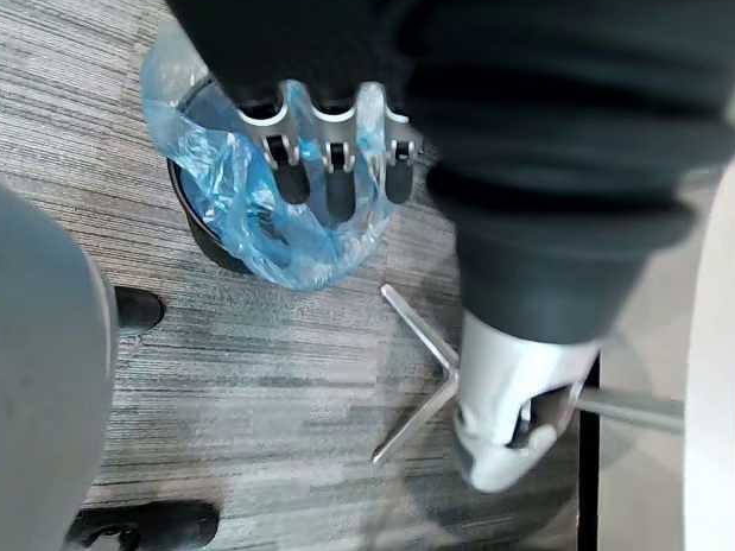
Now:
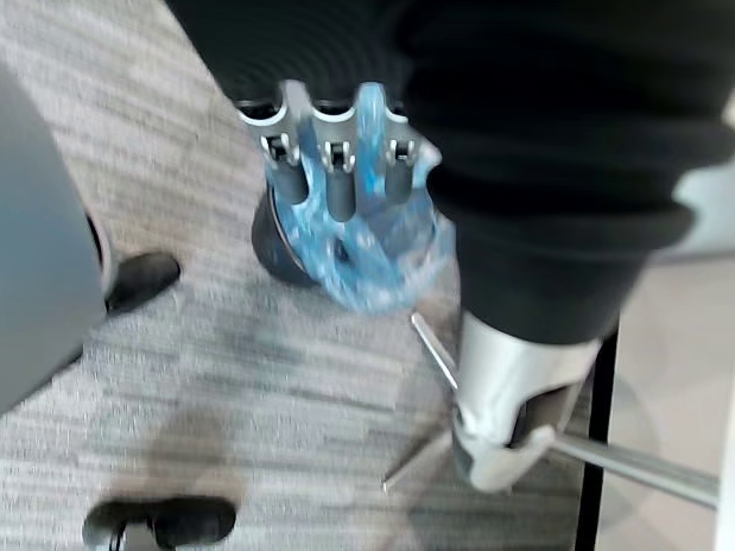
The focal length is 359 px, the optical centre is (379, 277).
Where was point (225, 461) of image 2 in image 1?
[198, 459]
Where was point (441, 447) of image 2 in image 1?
[429, 412]
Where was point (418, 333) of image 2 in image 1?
[390, 304]
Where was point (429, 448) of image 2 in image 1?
[417, 415]
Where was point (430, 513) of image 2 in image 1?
[426, 477]
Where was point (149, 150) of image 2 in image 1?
[58, 146]
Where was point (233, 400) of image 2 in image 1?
[197, 398]
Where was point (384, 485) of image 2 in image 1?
[374, 458]
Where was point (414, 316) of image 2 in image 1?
[385, 288]
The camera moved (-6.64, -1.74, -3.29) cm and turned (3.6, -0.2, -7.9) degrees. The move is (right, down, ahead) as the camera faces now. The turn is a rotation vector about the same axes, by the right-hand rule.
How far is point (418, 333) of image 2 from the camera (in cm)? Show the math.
In image 1: (390, 304)
Lens distortion: small
Without the rotation = (390, 304) rotated by (-3.6, 0.2, 7.9) degrees = (386, 328)
Parallax in x = 386 − 418 = -32 px
Pixels from centre = 386 − 379 = 7 px
Depth = (focal length × move right − pixels from centre × move ahead) ÷ parallax = (359 × (-6.64) − 7 × (-3.29)) ÷ (-32) = (-2383.76 − (-23.03)) ÷ (-32) = -2360.73 ÷ (-32) = 73.8 cm
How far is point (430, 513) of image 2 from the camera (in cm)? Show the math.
In image 1: (426, 477)
Lens distortion: small
Without the rotation = (426, 477) rotated by (-3.6, 0.2, 7.9) degrees = (398, 513)
Parallax in x = 398 − 430 = -32 px
Pixels from centre = 398 − 379 = 19 px
Depth = (focal length × move right − pixels from centre × move ahead) ÷ parallax = (359 × (-6.64) − 19 × (-3.29)) ÷ (-32) = (-2383.76 − (-62.51)) ÷ (-32) = -2321.25 ÷ (-32) = 72.5 cm
